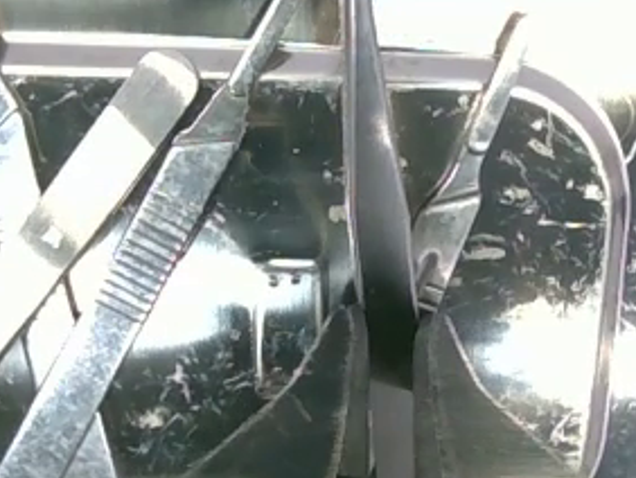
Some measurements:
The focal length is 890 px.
Who's farther from the camera here, the point at (x=456, y=352) or the point at (x=517, y=472)? Use a full sentence.
Comparing the point at (x=517, y=472) and the point at (x=456, y=352), the more distant object is the point at (x=456, y=352).
Camera-to-point at (x=181, y=16) range? Round it. Use a full sentence.
The distance from the camera to the point at (x=181, y=16) is 14 cm.
Work out how far the point at (x=161, y=332) is from the camera's viewpoint. Round it. Use a full sentence.
The range from the camera to the point at (x=161, y=332) is 15 cm.
camera to the point at (x=201, y=420) distance pls
Round it. Use a full sentence.
The z-distance from the camera to the point at (x=201, y=420) is 16 cm.
